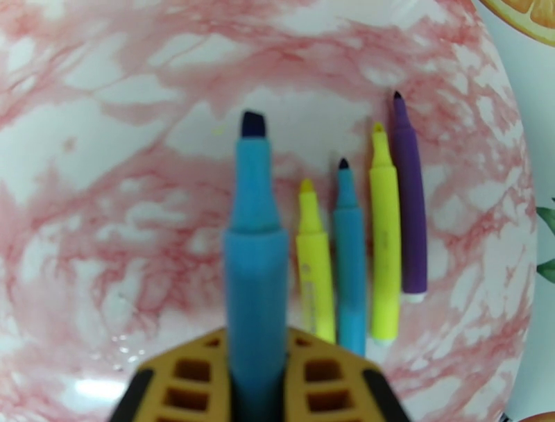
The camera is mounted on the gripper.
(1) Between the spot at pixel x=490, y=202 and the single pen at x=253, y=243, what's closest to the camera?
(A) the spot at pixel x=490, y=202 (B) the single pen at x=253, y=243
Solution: (B) the single pen at x=253, y=243
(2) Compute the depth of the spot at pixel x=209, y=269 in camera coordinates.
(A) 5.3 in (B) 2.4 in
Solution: (A) 5.3 in
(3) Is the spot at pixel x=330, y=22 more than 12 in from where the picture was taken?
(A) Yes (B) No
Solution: (B) No
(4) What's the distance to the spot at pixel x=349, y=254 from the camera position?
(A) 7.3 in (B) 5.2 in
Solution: (B) 5.2 in
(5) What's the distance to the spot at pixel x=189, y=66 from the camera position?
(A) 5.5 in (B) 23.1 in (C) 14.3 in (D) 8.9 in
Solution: (A) 5.5 in
